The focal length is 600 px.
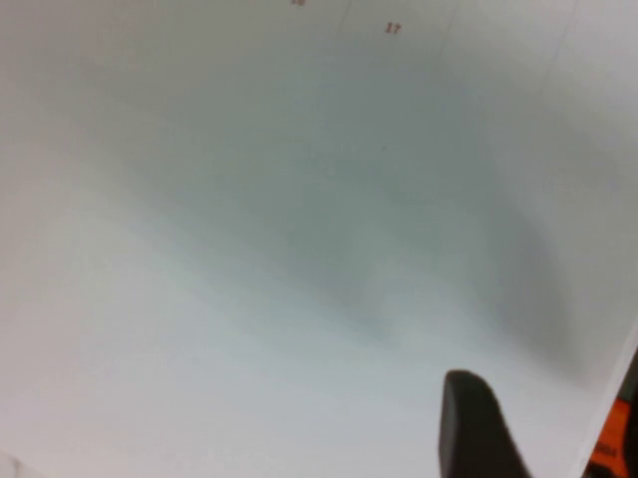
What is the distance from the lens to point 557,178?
0.481 feet

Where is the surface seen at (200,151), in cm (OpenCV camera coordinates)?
(-3.2, -2.8, 16.8)

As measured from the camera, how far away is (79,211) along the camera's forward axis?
0.179 m

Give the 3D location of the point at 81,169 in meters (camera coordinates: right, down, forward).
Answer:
(-0.069, -0.024, 0.179)

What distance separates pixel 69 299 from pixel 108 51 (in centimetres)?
7.3

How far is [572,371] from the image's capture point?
0.146 meters

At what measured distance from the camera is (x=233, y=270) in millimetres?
165

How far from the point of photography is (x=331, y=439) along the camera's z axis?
0.522 feet

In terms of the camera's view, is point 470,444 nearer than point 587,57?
Yes

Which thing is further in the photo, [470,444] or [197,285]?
[197,285]

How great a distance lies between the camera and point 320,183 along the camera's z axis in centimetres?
15.9

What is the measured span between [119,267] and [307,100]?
72 millimetres

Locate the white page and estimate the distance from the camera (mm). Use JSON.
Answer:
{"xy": [300, 250], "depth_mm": 161}

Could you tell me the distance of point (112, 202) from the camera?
17.6 cm

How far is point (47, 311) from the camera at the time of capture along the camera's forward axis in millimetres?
181

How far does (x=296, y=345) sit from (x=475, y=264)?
0.167ft

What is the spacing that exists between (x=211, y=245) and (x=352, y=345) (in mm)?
47
